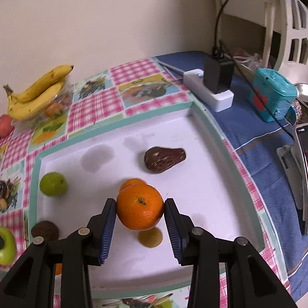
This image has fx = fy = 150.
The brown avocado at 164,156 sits 182 mm from the camera.
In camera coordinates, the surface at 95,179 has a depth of 209 mm.
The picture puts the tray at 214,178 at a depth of 190 mm.
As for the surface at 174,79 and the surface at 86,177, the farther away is the surface at 174,79.
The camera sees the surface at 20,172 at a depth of 240 mm.
